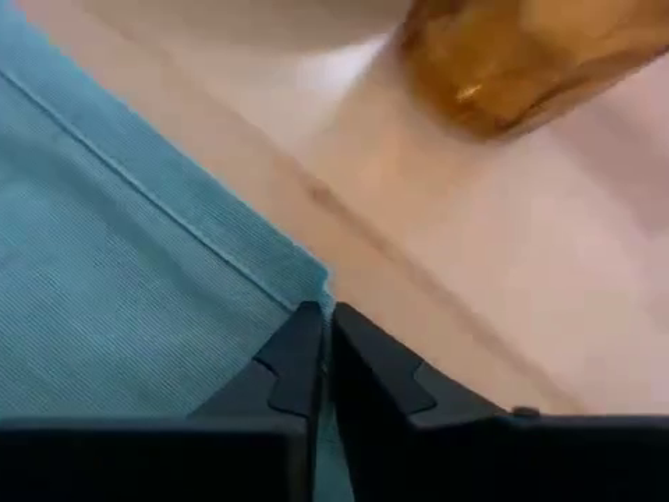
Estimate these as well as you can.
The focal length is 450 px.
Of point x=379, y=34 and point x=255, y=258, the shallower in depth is point x=255, y=258.
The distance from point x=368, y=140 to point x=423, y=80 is 3 cm.
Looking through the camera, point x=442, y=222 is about 15 cm away.
